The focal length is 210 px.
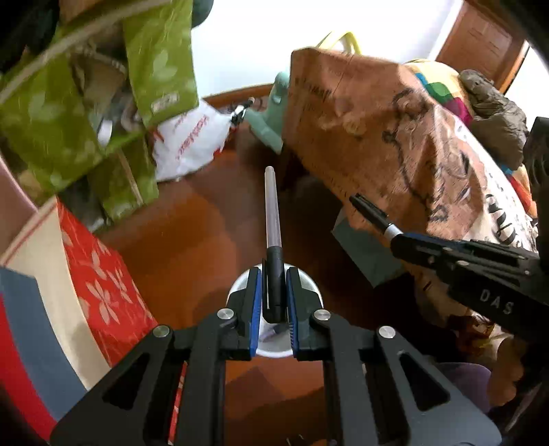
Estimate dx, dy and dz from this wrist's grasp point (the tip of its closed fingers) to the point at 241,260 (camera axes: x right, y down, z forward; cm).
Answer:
(-9.5, 7.5, 45.2)

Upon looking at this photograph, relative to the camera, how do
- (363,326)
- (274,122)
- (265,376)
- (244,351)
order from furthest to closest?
1. (274,122)
2. (363,326)
3. (265,376)
4. (244,351)

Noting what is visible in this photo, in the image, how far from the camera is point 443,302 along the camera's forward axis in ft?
0.94

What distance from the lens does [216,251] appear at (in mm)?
581

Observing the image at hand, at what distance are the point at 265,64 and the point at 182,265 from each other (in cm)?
98.3

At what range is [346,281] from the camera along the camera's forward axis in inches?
23.89

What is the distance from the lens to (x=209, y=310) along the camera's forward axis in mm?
499

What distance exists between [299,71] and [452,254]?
0.42 m

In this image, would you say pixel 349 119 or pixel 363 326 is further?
pixel 363 326

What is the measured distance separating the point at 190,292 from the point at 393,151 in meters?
0.56

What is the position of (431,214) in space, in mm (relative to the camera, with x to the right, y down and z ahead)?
(247, -12, 267)

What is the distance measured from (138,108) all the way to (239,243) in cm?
44.7

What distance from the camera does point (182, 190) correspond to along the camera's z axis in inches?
25.76

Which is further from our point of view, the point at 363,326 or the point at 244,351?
the point at 363,326

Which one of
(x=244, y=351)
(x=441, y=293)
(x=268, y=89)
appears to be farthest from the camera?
(x=268, y=89)

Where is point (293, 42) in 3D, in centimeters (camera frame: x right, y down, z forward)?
(9.5, -91.6, 78.2)

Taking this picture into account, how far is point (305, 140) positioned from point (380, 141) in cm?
16.8

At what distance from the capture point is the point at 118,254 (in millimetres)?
463

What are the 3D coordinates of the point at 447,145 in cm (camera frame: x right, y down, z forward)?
(27.3, -12.0, 23.4)

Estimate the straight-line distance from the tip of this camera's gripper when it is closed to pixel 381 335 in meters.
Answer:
0.08

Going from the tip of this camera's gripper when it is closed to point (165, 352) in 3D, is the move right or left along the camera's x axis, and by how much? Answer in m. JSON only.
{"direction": "left", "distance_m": 0.037}

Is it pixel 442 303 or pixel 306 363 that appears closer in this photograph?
pixel 442 303

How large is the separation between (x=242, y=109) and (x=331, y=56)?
0.66 meters

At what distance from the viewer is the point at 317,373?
1.508 feet

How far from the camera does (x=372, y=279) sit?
1.975 ft

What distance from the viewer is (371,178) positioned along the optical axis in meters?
0.32

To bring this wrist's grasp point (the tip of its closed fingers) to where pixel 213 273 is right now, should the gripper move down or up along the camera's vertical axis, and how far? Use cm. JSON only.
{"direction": "down", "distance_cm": 10.8}
